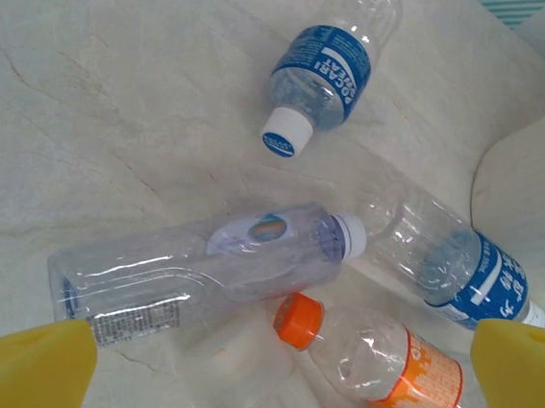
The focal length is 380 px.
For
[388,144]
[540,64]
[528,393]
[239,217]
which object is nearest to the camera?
[528,393]

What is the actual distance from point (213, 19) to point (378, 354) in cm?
26.9

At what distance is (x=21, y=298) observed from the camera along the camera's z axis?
0.684ft

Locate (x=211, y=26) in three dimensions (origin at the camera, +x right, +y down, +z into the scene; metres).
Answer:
(-0.047, -0.139, 0.292)

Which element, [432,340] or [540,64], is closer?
[432,340]

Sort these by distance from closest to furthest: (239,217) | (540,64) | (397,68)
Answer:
(239,217) < (397,68) < (540,64)

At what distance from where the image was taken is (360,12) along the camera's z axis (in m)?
0.274

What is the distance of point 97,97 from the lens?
0.248 m

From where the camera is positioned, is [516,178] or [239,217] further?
[516,178]

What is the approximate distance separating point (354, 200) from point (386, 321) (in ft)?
0.331

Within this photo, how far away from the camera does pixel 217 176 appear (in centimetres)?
26.5

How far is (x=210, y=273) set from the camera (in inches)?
8.04

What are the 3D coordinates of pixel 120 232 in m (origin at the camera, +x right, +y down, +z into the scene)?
(-0.094, 0.018, 0.235)

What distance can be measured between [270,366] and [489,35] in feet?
1.438

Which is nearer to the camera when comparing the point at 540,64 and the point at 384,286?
the point at 384,286

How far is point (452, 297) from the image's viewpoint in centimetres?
25.8

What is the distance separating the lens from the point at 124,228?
23.6cm

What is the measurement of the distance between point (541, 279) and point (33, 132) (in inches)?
14.56

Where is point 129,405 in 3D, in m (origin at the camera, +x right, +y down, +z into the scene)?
(-0.081, 0.114, 0.215)

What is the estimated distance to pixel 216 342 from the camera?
203mm

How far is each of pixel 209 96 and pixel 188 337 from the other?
167 millimetres

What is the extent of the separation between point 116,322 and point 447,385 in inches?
7.44

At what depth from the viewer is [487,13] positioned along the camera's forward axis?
43.1 centimetres
